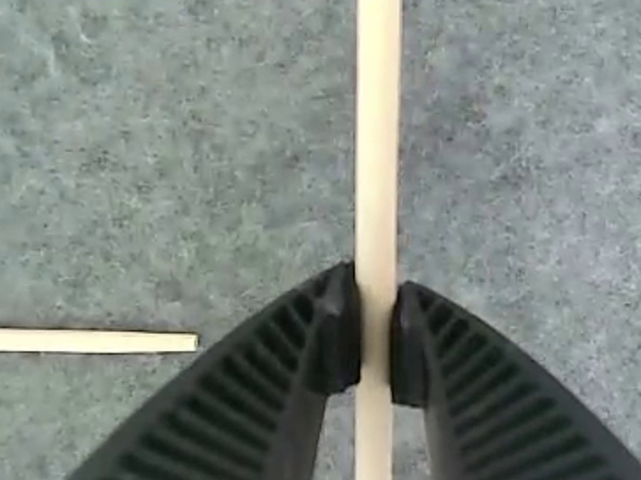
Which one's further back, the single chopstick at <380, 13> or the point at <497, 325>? The point at <497, 325>.
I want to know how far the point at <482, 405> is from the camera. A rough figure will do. 10 centimetres.
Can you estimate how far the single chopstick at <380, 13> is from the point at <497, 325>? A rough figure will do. 12 centimetres.
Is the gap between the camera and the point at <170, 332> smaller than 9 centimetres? Nope.
